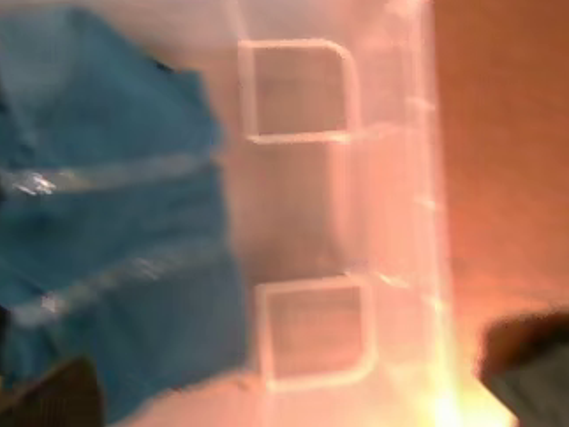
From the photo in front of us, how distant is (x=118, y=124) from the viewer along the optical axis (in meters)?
0.346

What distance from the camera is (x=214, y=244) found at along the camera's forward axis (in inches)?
14.45

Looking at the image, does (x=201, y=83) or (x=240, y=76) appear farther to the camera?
(x=240, y=76)

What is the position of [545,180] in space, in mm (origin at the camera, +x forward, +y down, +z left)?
(430, -25, -208)

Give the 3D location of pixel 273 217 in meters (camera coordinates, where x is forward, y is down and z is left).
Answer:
(0.419, 0.003, 0.006)

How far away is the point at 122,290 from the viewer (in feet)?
1.118

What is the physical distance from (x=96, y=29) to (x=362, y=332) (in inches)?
10.45

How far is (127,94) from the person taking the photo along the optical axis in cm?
34.4

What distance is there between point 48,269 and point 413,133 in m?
0.211

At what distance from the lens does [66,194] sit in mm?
342

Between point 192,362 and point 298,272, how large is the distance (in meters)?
0.105

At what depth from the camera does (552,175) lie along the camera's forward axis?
1.412ft

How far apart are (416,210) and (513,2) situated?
23.9cm

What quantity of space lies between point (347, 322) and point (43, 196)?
216 millimetres

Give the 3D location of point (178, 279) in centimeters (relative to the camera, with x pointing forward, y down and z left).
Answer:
(35.3, 3.8, 6.0)

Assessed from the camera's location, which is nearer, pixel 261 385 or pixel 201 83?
pixel 201 83

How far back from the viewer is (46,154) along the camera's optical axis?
0.339 m

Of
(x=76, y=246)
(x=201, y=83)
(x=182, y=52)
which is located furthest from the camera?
(x=182, y=52)

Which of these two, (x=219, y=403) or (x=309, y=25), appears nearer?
(x=309, y=25)

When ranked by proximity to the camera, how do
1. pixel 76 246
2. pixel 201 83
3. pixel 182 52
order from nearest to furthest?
pixel 76 246, pixel 201 83, pixel 182 52

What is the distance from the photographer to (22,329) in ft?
1.120

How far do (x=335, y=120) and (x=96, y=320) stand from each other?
0.679ft

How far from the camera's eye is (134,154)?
13.78 inches
